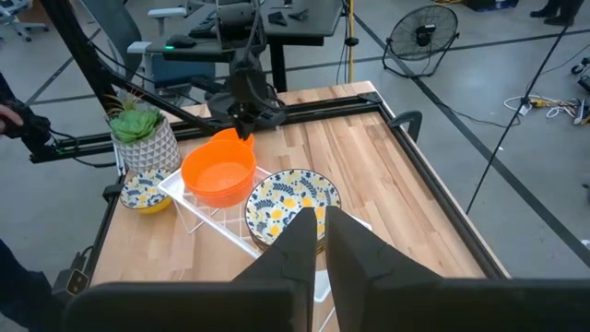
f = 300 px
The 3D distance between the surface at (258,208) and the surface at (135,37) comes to 170.6 cm.
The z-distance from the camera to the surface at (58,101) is 280.8 cm.
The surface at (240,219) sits 46.5 cm from the camera.
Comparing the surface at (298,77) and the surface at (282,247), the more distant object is the surface at (298,77).
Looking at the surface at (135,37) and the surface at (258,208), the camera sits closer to the surface at (258,208).
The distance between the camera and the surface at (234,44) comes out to 51.8 cm.
